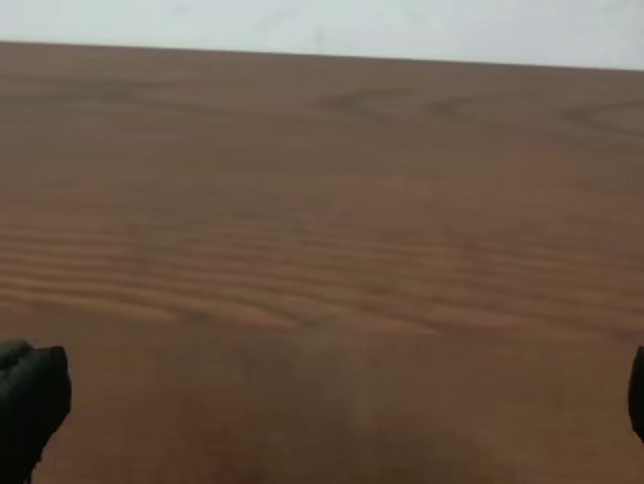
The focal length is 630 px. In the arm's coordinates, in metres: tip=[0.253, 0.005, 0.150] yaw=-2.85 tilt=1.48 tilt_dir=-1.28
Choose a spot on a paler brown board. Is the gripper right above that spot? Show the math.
Paler brown board: pixel (352, 258)
Where the gripper would land: below the picture
Error right in the picture ≈ 0.006 m
Error up in the picture ≈ 0.222 m
Picture right, in the arm's axes = (cos(yaw), sin(yaw)) = (cos(-2.85), sin(-2.85)) = (-0.958, -0.287)
Picture up, in the arm's axes = (-sin(yaw), cos(yaw)) = (0.287, -0.958)
Move = error right × picture right + error up × picture up = 0.006 × (-0.958, -0.287) + 0.222 × (0.287, -0.958) = (0.058, -0.214) m
Target = tip + move = (0.253, 0.005) + (0.058, -0.214) = (0.311, -0.209) m
Length of the move = √(0.058² + (-0.214)²) = 0.222 m
Lined up (within 0.02 m)? 0.222 ≥ 0.02, so no
